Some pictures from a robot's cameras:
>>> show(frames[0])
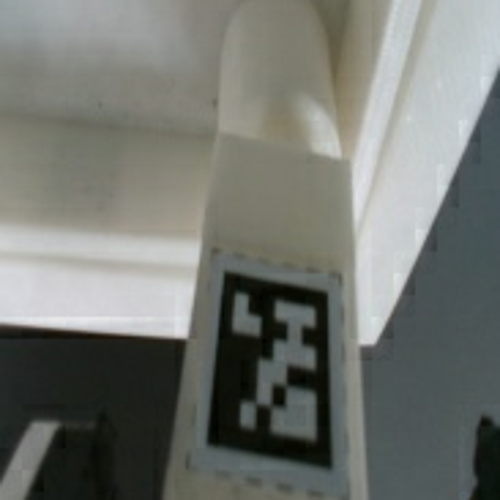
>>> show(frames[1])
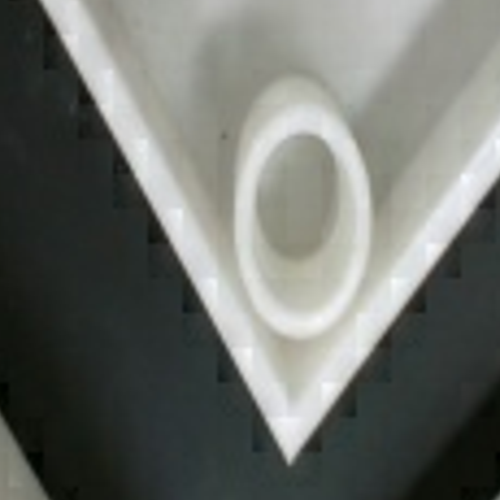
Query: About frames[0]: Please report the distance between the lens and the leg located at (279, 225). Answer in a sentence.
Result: Seen from the camera, the leg located at (279, 225) lies at a depth of 8.8 centimeters.
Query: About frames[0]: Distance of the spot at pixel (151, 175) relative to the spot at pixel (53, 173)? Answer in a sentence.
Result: The distance separating the spot at pixel (53, 173) and the spot at pixel (151, 175) is roughly 2.8 centimeters.
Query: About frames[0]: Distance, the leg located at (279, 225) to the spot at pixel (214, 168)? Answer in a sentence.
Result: A string stretched from the leg located at (279, 225) to the spot at pixel (214, 168) would measure 1.6 centimeters.
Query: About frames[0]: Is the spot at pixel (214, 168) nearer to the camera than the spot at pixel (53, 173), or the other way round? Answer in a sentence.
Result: Of the spot at pixel (53, 173) and the spot at pixel (214, 168), the shallower in depth is the spot at pixel (214, 168).
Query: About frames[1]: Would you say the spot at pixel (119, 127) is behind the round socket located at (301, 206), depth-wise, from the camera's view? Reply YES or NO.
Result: NO.
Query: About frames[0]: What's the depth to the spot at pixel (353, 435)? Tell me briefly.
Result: The spot at pixel (353, 435) sits 7.3 centimeters from the camera.
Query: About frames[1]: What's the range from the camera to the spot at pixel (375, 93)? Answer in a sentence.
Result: The spot at pixel (375, 93) has a depth from the camera of 18.6 centimeters.
